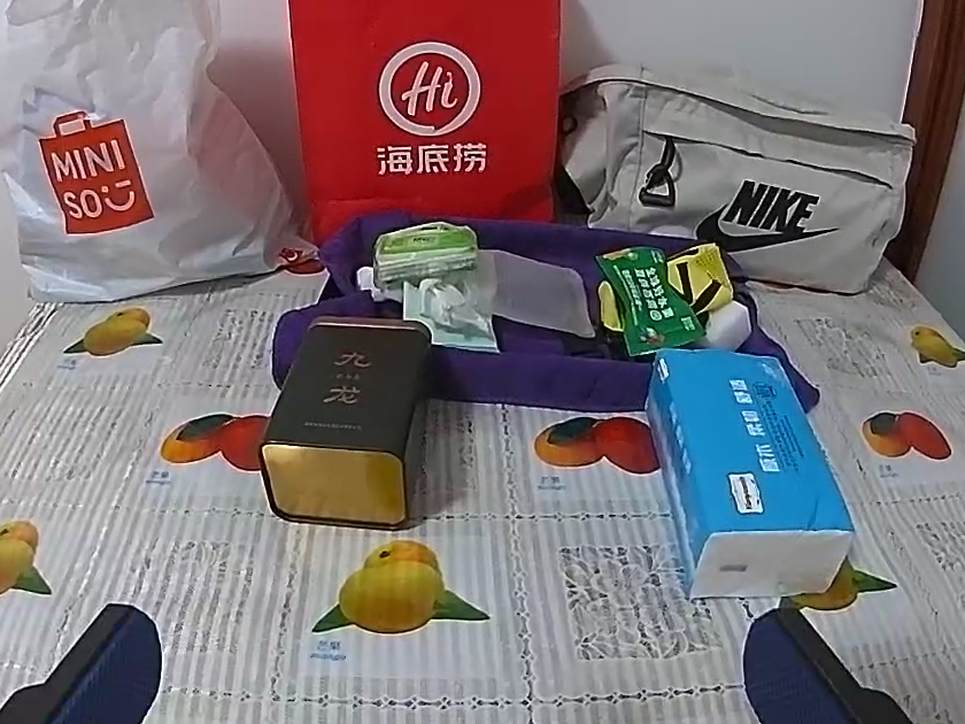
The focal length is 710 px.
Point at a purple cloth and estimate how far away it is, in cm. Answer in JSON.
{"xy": [523, 372], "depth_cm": 46.4}
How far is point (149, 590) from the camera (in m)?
0.355
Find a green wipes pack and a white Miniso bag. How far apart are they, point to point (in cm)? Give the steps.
Green wipes pack: pixel (425, 252), depth ≈ 50.1 cm
White Miniso bag: pixel (115, 120), depth ≈ 45.3 cm
Difference across the image ≈ 25.5 cm
Depth difference = 50.1 - 45.3 = 4.8 cm
Total distance = sqrt(difference across the image^2 + depth difference^2) = sqrt(25.5^2 + 4.8^2) = 25.9 cm
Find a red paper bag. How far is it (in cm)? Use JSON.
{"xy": [425, 97], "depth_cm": 55.7}
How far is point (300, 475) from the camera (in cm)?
37.4
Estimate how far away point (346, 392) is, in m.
0.389
